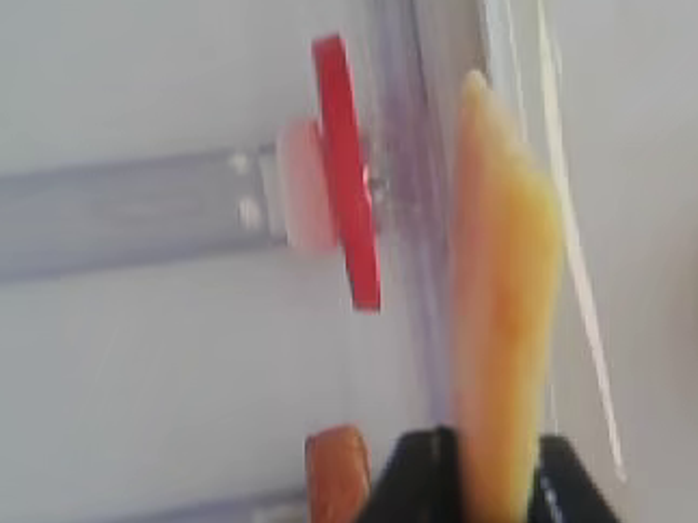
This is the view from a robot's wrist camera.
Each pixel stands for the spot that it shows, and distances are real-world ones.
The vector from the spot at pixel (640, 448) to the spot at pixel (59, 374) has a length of 19.4 cm.
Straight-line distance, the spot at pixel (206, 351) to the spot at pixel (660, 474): 16.0 cm.
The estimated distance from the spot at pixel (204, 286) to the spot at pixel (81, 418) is 5.6 cm.
